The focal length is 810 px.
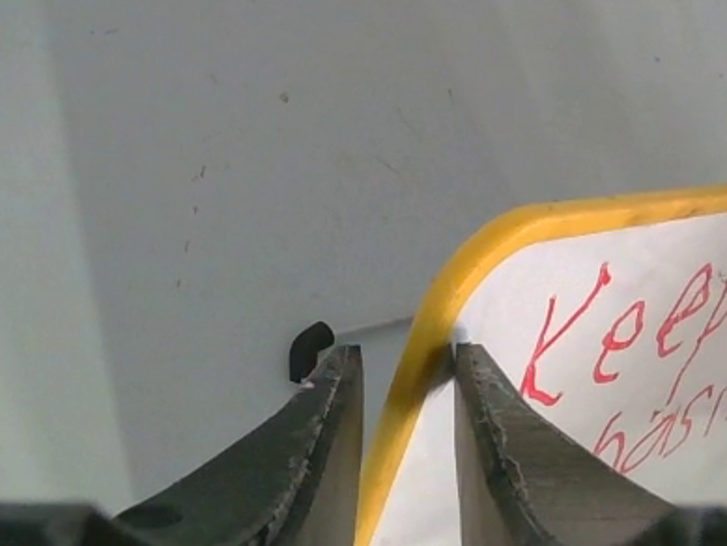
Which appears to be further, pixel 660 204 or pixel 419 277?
pixel 419 277

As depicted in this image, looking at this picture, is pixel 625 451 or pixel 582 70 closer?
pixel 625 451

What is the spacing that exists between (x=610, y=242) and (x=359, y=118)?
221 mm

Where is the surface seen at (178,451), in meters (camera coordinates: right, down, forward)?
(-0.061, 0.060, 0.275)

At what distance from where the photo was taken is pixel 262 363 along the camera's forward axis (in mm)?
302

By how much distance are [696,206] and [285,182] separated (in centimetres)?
18.9

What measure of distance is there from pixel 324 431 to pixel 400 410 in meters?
0.051

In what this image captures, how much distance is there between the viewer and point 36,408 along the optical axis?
0.828 ft

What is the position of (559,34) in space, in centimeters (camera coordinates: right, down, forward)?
(12.3, -14.8, 49.1)

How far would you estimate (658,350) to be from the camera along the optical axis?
8.43 inches

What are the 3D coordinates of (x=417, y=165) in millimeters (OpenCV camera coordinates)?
(26, -51, 381)

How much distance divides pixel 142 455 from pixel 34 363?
45 mm

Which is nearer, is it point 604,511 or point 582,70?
point 604,511

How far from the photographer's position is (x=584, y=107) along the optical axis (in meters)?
0.483

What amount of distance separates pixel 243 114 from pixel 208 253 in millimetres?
64

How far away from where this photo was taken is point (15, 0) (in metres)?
0.286

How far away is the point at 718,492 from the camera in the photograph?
14.17 inches

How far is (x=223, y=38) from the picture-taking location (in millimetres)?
336

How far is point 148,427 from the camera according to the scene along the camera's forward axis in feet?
0.888

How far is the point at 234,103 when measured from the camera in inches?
12.98

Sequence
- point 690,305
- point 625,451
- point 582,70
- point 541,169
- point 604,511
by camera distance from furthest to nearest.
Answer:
point 582,70 > point 541,169 > point 625,451 > point 690,305 > point 604,511

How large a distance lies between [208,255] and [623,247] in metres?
0.176

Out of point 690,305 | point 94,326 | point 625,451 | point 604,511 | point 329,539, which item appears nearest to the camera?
point 604,511
